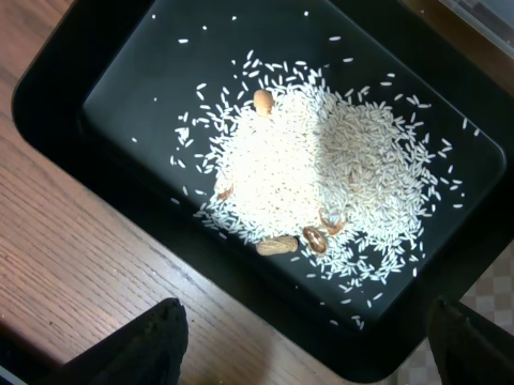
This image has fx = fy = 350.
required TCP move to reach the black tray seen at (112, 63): 12 centimetres left, 5 centimetres up, 17 centimetres forward
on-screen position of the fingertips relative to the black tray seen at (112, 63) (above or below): below
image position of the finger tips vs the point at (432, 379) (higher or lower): higher
